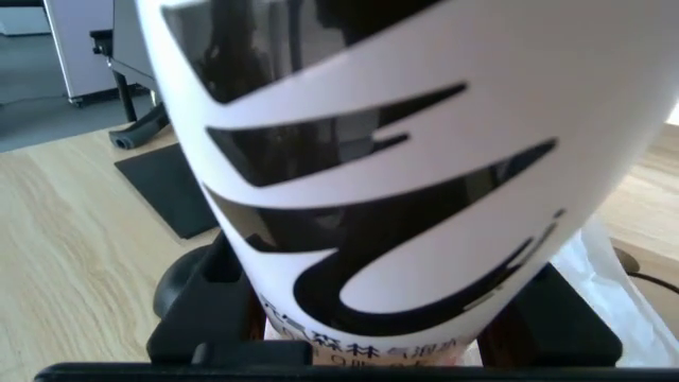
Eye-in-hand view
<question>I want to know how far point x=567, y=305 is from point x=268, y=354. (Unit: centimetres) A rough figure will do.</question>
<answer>6 centimetres</answer>
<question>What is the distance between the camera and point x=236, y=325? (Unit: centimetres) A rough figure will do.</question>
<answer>7 centimetres</answer>
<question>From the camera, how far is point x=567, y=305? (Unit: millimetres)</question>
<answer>75 millimetres</answer>
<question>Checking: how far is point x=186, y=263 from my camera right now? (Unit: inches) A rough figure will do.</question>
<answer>11 inches</answer>
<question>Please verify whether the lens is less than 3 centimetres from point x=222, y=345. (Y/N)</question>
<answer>N</answer>
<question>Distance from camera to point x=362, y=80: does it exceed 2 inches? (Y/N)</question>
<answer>N</answer>
